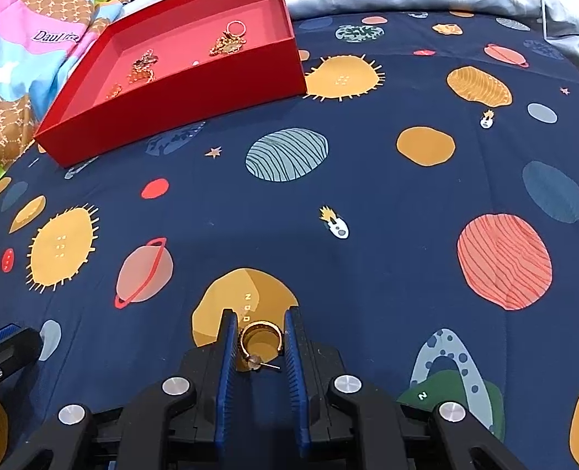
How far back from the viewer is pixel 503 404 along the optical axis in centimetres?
9.1

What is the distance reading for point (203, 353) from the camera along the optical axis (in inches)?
3.58

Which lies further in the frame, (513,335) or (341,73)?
(341,73)

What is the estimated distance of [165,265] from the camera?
6.49 inches

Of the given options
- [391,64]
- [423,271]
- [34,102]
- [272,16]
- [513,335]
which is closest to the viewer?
[513,335]

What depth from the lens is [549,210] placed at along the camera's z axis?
13.3 cm

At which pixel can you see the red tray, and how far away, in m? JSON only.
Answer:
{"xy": [170, 109], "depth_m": 0.235}

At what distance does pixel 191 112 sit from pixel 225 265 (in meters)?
0.144

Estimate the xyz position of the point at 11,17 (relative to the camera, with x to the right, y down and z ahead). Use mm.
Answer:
(-560, -457, 415)

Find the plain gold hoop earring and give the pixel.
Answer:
[259, 338]

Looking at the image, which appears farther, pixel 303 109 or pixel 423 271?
pixel 303 109

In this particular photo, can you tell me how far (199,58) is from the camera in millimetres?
316

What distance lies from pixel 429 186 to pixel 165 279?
0.138 metres

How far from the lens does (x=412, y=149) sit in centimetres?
17.8

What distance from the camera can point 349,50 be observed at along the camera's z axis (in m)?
0.281

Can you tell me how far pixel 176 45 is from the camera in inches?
13.76

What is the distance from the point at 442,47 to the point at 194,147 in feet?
0.791

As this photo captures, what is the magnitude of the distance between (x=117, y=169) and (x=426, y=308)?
230mm

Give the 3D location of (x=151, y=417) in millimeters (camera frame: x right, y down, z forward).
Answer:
(-29, 39, 61)
